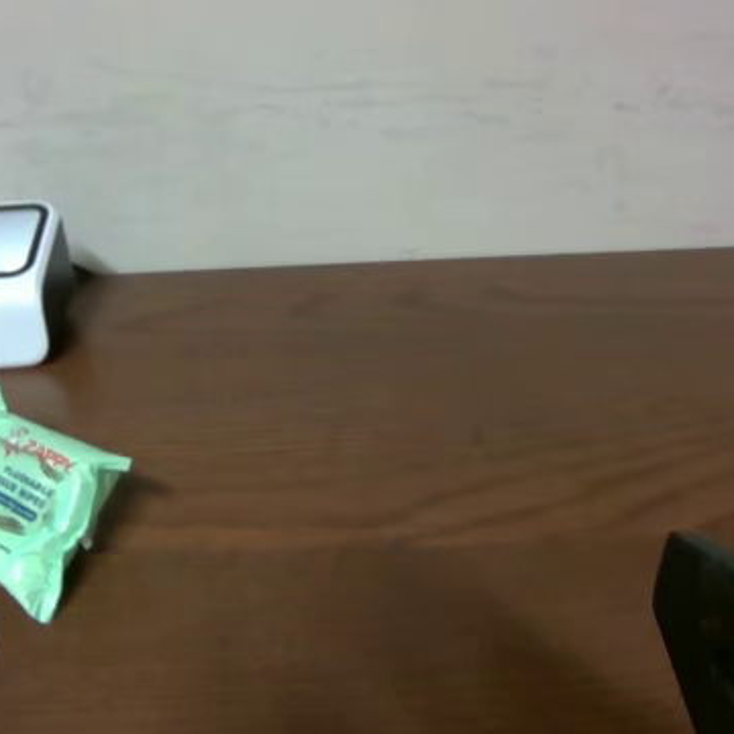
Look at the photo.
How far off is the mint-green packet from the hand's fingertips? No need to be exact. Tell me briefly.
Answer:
The distance from the fingertips to the mint-green packet is 26 cm.
